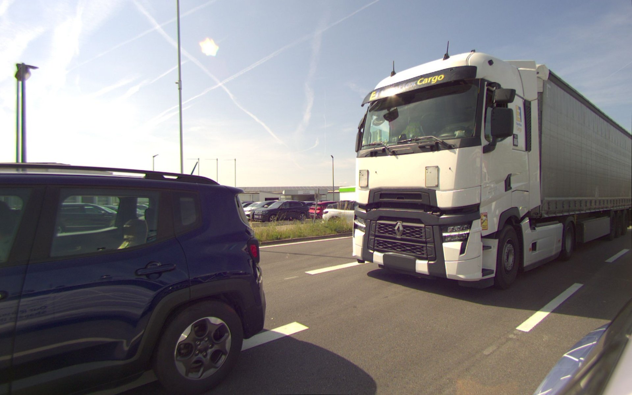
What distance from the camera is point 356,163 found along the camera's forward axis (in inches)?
246

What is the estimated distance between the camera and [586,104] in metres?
8.34

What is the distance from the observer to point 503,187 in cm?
514

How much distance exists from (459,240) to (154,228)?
13.3ft

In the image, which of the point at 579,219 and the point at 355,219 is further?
the point at 579,219

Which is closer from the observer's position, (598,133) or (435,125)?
(435,125)

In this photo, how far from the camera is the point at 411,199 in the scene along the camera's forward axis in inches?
208

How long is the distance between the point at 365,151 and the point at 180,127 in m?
6.47

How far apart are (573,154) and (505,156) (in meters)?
3.94

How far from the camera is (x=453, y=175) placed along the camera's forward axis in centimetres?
478

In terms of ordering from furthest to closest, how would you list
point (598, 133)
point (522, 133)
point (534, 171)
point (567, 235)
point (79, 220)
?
point (598, 133) → point (567, 235) → point (534, 171) → point (522, 133) → point (79, 220)

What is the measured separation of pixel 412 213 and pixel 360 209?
117 cm

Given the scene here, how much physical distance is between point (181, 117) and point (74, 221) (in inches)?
323

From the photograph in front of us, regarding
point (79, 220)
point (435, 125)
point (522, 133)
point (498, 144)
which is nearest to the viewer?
point (79, 220)

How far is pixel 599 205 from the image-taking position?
30.5 feet

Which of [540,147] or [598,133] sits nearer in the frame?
[540,147]

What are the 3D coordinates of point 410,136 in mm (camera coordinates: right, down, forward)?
(1683, -933, 5546)

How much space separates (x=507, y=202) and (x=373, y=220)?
83.6 inches

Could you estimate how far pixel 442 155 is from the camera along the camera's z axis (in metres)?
4.92

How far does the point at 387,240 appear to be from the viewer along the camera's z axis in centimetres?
567

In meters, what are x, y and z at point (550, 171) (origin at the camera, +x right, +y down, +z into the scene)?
(4.76, -0.44, 6.52)

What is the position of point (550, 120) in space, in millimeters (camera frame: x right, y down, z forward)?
(4808, -1422, 6579)

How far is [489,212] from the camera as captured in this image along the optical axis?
485 centimetres
